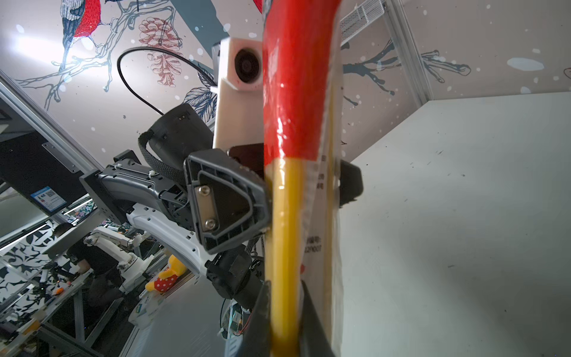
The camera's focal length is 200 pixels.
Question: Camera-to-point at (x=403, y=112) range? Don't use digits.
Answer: Seven hundred fifty-two millimetres

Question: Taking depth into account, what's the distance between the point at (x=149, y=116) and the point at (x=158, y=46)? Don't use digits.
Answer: One hundred eighty-nine millimetres

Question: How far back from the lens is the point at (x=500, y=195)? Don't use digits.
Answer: Three hundred twenty-three millimetres

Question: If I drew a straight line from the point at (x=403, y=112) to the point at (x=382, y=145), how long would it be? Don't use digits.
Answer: Two hundred four millimetres

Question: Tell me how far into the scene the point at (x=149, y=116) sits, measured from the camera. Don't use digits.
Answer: Six hundred fifteen millimetres

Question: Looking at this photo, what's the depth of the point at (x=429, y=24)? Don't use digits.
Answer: Five hundred eighty-seven millimetres

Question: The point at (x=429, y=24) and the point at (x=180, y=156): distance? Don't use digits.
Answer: Seven hundred sixty-four millimetres

